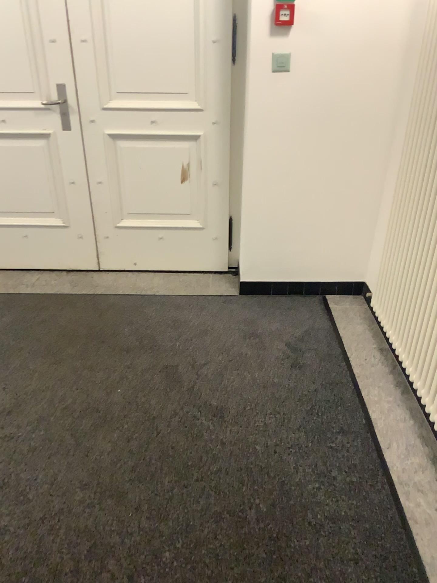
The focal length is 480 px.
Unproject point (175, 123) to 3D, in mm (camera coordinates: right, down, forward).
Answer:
(-241, -923, 2754)

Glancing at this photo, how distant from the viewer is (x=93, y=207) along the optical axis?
3004 mm

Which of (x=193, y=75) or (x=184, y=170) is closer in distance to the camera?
(x=193, y=75)

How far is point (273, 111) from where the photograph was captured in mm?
2445

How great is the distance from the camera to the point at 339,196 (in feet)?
8.73

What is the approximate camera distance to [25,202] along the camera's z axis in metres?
3.01

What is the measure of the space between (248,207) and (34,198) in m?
1.34

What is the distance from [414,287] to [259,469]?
959mm

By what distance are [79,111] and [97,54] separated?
1.05 feet

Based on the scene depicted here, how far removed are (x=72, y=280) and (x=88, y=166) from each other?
73cm

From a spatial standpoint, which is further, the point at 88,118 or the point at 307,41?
the point at 88,118

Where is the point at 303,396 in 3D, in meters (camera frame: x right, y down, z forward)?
(0.38, 0.49, 2.14)

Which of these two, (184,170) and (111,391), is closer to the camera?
(111,391)

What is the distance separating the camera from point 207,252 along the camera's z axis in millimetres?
3141

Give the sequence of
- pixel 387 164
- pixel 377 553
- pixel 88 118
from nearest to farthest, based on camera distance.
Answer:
1. pixel 377 553
2. pixel 387 164
3. pixel 88 118

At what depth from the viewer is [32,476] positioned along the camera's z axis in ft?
5.74

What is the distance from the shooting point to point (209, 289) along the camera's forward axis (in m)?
3.01

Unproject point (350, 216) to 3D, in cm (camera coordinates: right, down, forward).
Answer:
(75, -39, 272)

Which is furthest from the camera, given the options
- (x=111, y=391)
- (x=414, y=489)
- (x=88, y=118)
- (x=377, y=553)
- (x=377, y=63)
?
(x=88, y=118)

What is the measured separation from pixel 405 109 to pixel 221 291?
4.75 feet

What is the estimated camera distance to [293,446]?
6.17 ft

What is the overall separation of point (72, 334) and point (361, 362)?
4.89 feet

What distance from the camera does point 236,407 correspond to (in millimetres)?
2078
